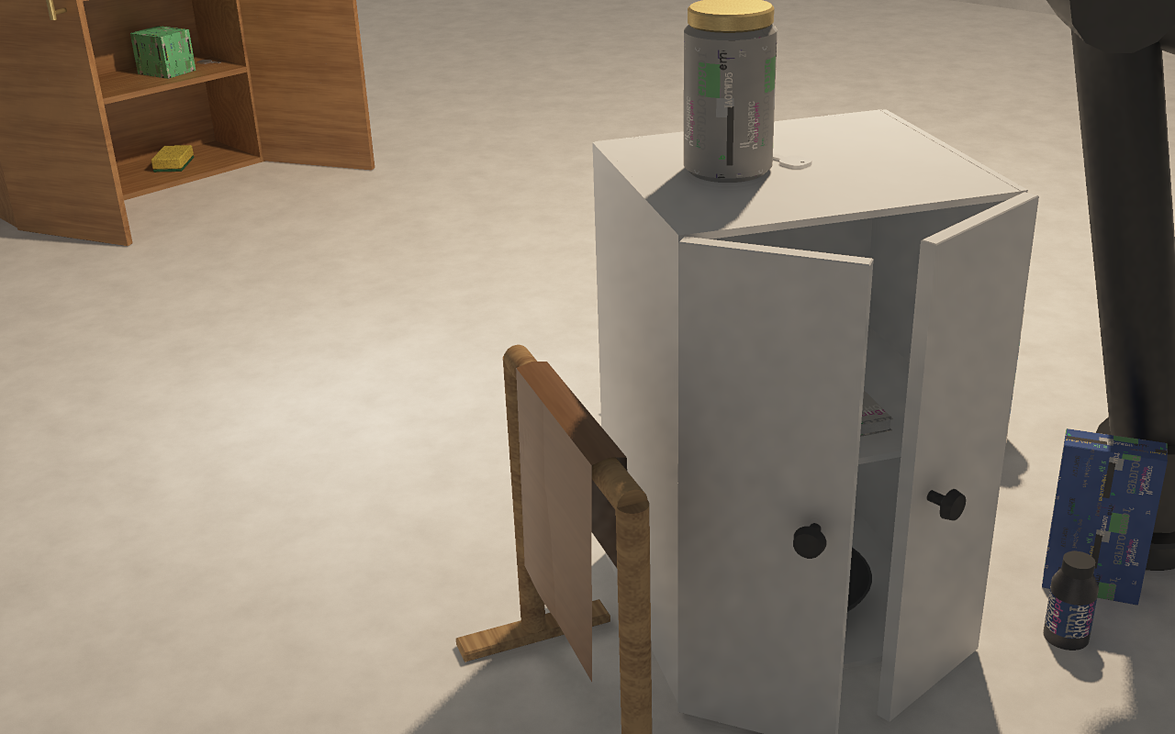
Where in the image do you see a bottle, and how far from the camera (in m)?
(1071, 603), 1.267 m

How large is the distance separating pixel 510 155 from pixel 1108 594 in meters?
1.744

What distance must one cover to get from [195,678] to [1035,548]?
3.011 ft

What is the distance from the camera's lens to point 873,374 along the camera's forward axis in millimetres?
1308

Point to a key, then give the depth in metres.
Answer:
(793,161), 1.163 metres

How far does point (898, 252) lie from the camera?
1.317m

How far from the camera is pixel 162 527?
1.542 meters

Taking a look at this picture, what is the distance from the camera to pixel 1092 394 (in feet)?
5.767

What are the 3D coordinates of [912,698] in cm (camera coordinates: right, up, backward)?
(30.9, -31.6, -122.3)

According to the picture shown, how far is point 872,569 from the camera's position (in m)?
1.411

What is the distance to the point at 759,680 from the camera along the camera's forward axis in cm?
117.1

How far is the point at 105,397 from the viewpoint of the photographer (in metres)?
1.843

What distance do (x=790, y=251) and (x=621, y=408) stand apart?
356 millimetres

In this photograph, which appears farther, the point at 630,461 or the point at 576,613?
the point at 630,461

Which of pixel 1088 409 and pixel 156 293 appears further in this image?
pixel 156 293

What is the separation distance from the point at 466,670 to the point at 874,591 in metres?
0.441

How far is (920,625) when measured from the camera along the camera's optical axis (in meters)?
1.184

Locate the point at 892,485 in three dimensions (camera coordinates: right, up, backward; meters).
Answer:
(0.335, -0.130, -1.411)

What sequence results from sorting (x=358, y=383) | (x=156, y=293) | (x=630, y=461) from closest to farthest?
(x=630, y=461)
(x=358, y=383)
(x=156, y=293)
